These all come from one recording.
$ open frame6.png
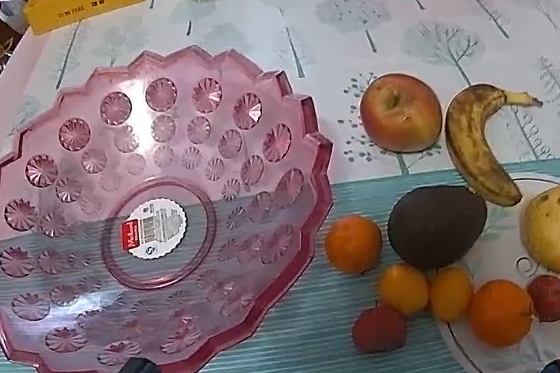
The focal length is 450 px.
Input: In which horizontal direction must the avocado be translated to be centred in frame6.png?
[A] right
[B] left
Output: B
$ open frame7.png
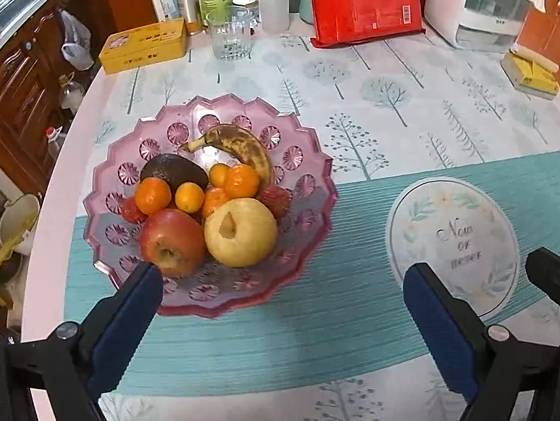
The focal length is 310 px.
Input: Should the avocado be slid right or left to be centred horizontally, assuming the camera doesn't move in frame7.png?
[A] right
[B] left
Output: A
